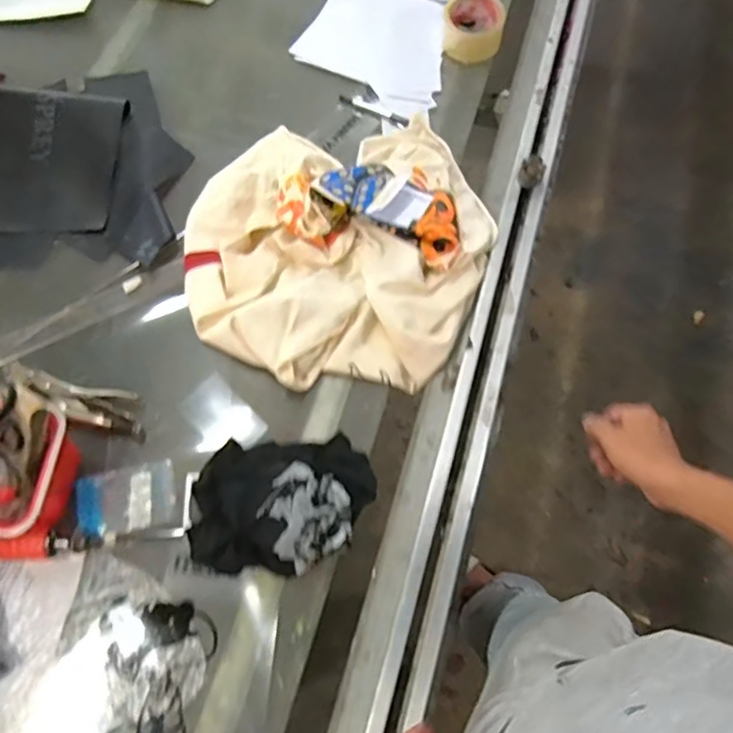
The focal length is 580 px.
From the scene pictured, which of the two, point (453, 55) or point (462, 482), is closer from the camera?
point (462, 482)

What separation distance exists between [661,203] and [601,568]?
0.996 m

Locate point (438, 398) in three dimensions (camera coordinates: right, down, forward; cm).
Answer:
(8.8, 3.9, 69.8)

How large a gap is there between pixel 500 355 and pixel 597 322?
0.937m

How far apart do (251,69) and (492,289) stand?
53.1 cm

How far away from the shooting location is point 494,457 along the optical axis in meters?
1.429

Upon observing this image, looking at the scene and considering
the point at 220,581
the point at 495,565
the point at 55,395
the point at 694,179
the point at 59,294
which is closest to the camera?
the point at 220,581

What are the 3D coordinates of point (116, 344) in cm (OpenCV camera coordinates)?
(-31.8, -2.8, 73.1)

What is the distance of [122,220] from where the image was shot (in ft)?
2.584

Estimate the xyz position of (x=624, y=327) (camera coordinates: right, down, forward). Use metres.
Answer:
(0.672, -0.102, 1.501)

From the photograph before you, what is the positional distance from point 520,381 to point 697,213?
0.697m

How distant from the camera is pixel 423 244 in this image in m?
0.726

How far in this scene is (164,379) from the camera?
0.708 meters

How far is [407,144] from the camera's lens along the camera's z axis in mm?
801

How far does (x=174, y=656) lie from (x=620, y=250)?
146.7 cm

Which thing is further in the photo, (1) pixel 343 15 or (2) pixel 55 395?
(1) pixel 343 15

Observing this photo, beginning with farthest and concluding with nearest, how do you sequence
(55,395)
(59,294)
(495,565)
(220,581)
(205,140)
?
(495,565) > (205,140) > (59,294) > (55,395) > (220,581)

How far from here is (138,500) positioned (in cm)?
65.7

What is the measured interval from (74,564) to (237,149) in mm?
594

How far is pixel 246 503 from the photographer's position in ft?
1.961

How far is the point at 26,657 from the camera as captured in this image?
59.0 centimetres

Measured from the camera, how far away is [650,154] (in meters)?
1.614

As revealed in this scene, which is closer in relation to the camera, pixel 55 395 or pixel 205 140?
pixel 55 395
